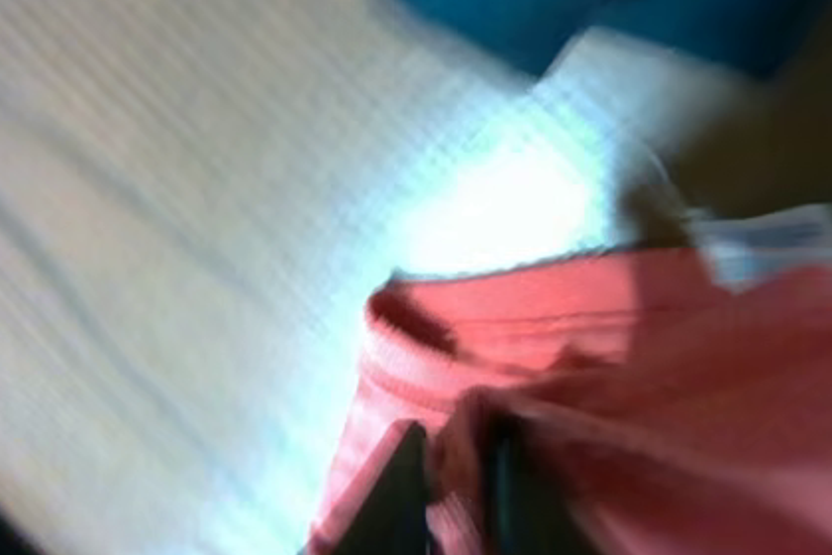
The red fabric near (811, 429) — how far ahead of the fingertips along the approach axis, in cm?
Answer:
1.6cm
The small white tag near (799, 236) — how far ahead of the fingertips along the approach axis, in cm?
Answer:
3.5cm
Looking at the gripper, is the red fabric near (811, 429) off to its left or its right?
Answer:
Right
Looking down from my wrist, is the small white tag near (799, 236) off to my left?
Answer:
No
